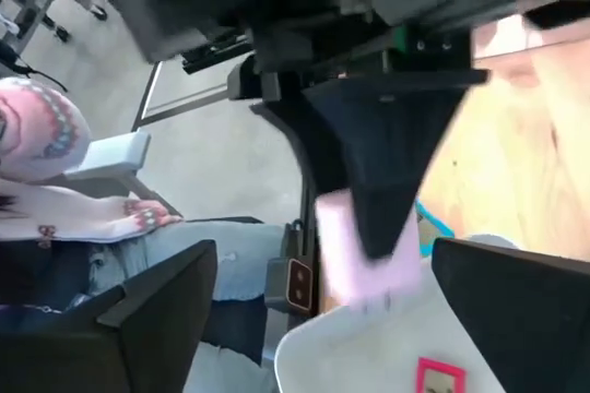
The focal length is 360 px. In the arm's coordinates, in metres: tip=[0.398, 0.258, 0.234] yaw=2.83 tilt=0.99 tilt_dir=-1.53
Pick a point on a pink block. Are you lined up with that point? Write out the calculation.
Pink block: at (369, 283)
Where the gripper would land if lowered straight down: (444, 352)
Gap right in the image: about -0.005 m
Gap up in the image: about 0.008 m
Image right, in the arm's axes = (cos(yaw), sin(yaw)) = (cos(2.83), sin(2.83)) = (-0.952, 0.307)
Image up, in the arm's axes = (-sin(yaw), cos(yaw)) = (-0.307, -0.952)
Move = gap right * image right + gap up * image up = -0.005 * (-0.952, 0.307) + 0.008 * (-0.307, -0.952) = (0.002, -0.009) m
Goal = tip + move = (0.398, 0.258) + (0.002, -0.009) = (0.400, 0.249) m
Distance to move = sqrt(0.002^2 + (-0.009)^2) = 0.009 m
Lined up (within 0.02 m)? 0.009 < 0.02, so yes
